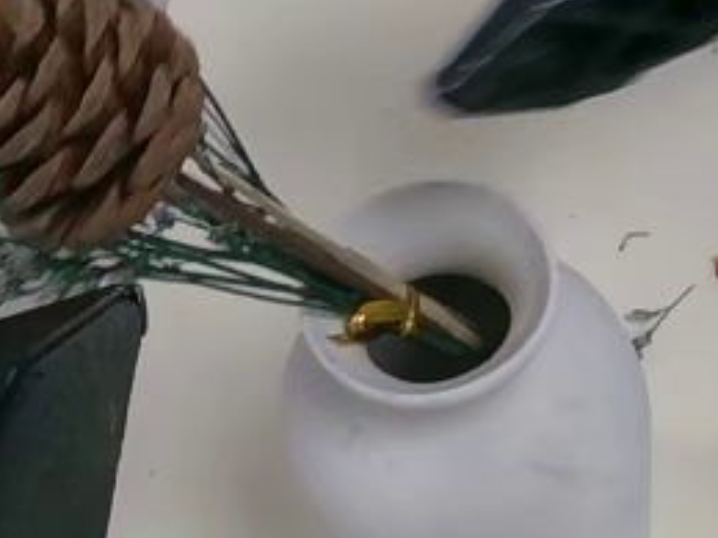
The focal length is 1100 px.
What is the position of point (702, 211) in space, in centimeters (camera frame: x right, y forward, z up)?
(10.4, 32.6, 1.8)

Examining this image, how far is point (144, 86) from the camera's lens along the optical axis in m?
0.126

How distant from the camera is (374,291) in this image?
184 mm

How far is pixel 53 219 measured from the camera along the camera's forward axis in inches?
4.92

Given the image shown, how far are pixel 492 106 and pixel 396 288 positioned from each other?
4.9 cm

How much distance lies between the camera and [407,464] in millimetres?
178

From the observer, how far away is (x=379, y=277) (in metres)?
0.185

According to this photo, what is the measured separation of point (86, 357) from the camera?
0.086m

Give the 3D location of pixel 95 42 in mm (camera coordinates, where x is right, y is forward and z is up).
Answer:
(-29, 121, 25)

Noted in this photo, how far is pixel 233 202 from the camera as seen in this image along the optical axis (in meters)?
0.162

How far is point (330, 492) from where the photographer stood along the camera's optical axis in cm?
18.8

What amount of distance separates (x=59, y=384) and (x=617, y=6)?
84mm

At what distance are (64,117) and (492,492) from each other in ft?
0.329

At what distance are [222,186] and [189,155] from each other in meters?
0.032

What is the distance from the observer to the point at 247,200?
0.573 feet

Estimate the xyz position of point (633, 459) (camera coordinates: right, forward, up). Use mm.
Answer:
(52, 207, -36)

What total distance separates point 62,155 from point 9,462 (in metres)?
0.056
